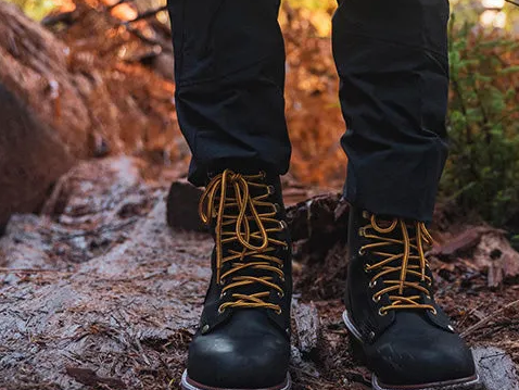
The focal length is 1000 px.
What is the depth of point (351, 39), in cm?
117.9
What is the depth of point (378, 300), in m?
1.153
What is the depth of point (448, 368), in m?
1.061
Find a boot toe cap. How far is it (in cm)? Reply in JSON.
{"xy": [421, 356], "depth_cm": 107.5}
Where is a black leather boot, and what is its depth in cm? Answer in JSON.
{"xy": [242, 301], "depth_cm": 113.1}
